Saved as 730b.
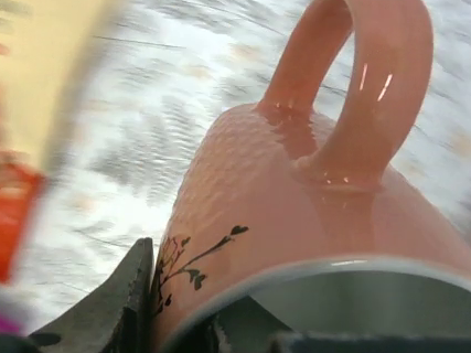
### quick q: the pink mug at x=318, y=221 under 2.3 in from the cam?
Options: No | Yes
No

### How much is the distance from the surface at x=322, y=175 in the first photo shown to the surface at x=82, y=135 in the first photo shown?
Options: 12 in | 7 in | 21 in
12 in

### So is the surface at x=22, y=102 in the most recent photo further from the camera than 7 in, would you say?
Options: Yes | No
Yes

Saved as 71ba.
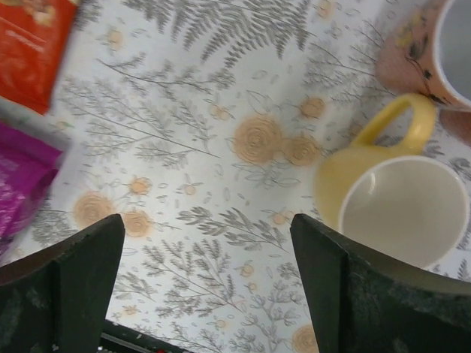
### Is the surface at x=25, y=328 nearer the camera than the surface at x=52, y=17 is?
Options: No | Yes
Yes

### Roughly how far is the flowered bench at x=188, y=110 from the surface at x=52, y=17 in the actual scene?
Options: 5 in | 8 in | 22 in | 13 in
5 in

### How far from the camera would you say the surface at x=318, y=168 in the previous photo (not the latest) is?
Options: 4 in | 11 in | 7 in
4 in

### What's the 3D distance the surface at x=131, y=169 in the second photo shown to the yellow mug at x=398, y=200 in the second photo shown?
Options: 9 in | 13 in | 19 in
9 in

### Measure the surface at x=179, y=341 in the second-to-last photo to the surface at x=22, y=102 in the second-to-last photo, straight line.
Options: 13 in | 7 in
13 in

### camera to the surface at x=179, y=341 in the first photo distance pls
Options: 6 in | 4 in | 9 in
4 in

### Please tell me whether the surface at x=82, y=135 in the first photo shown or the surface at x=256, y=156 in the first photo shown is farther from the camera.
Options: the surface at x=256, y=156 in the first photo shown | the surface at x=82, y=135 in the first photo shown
the surface at x=82, y=135 in the first photo shown

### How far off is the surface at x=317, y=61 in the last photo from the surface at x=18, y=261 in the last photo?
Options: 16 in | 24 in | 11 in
11 in

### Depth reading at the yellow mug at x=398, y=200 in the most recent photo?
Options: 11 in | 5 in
11 in

